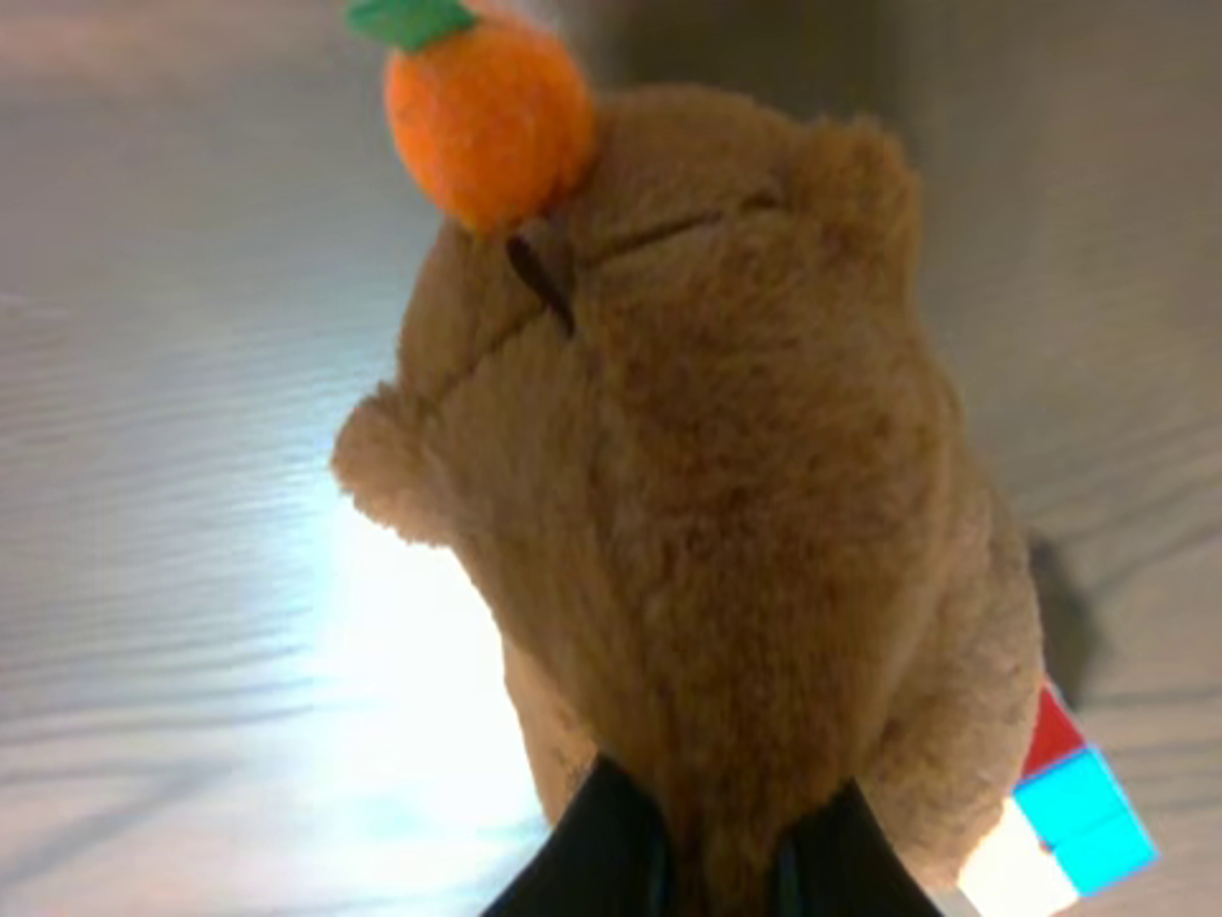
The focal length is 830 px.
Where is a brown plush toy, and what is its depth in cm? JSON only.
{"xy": [660, 429], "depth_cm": 7.5}
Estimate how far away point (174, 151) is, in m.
0.190
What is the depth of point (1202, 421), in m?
0.245
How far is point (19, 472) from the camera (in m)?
0.214
